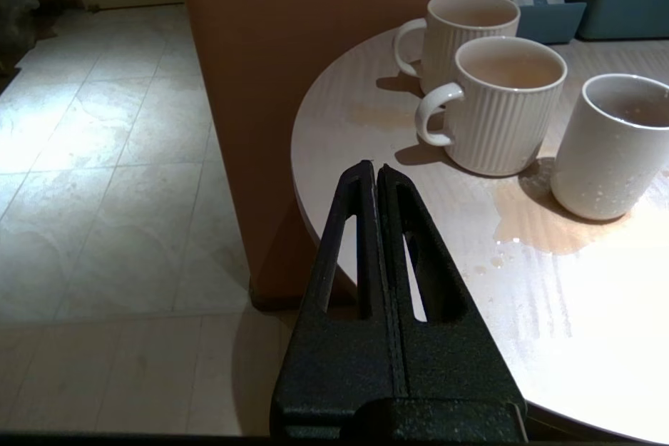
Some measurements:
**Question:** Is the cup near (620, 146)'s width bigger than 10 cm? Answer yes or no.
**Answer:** no

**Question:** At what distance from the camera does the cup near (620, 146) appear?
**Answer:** 33.6 cm from the camera.

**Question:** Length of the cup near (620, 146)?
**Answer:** Somewhere around 12.1 cm.

